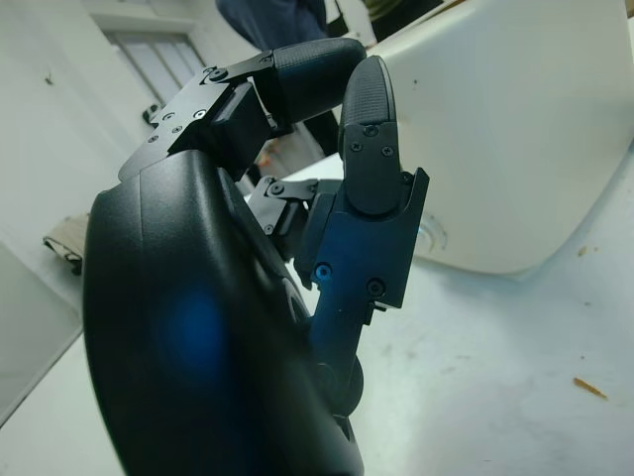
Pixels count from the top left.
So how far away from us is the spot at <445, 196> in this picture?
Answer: 6.9 inches
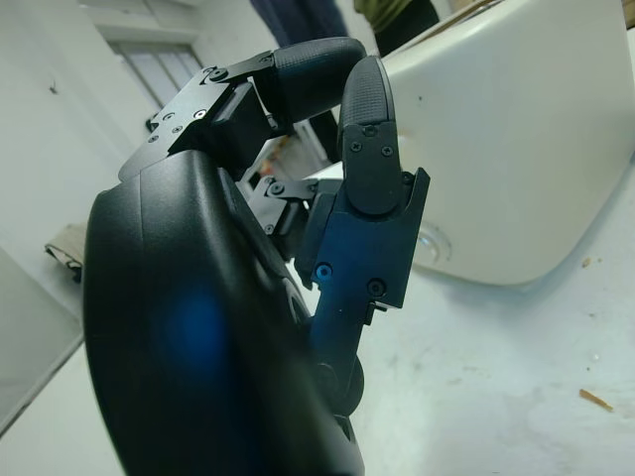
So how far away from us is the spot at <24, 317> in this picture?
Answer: 45.7 inches
